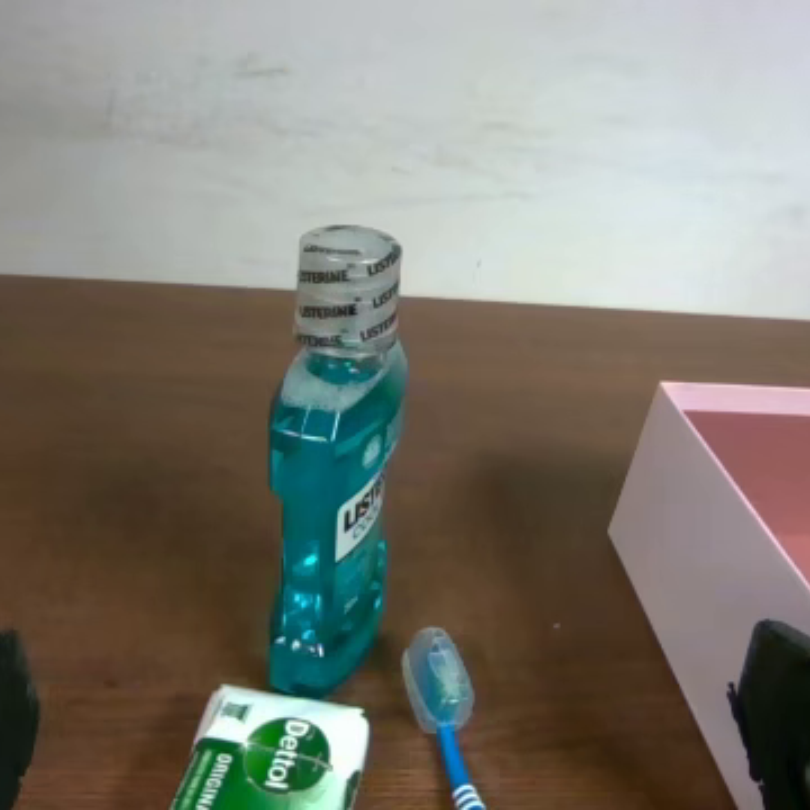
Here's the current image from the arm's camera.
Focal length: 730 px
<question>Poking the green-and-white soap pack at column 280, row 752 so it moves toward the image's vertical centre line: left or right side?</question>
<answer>Left</answer>
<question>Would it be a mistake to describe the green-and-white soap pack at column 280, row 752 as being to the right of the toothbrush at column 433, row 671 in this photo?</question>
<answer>Yes</answer>
